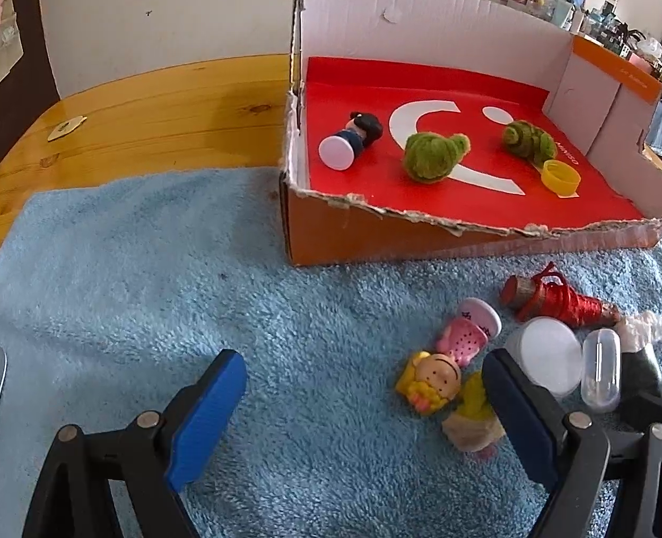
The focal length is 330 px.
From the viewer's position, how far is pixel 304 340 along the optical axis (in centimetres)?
12.6

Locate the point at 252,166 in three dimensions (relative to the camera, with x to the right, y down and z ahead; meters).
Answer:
(-0.051, -0.065, 0.197)

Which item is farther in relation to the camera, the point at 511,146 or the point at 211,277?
the point at 511,146

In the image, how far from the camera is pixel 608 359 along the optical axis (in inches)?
3.71

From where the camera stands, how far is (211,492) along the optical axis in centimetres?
8.9

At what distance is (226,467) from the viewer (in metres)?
0.095

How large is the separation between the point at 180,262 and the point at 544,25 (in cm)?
36.7

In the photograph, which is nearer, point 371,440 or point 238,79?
point 371,440

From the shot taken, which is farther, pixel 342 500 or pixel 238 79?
pixel 238 79

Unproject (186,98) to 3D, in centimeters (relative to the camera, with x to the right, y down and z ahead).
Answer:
(-14.7, -16.5, 26.7)

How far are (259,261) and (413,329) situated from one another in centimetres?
7.5

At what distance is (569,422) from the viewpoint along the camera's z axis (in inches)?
2.35

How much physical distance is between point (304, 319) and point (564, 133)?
1.059ft

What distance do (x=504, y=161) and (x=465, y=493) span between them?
215 millimetres

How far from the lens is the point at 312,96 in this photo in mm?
247

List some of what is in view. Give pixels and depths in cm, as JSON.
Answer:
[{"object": "blue towel", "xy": [150, 294], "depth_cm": 13.5}, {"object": "yellow cap", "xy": [562, 177], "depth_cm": 19.1}]

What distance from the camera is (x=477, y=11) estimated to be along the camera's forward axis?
204 mm

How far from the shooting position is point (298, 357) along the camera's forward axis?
122 mm
